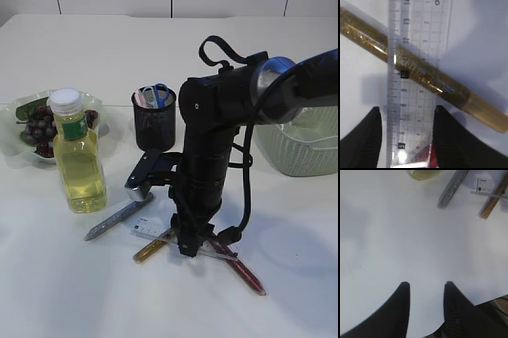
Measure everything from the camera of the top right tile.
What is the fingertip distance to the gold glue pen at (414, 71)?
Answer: 3.0 cm
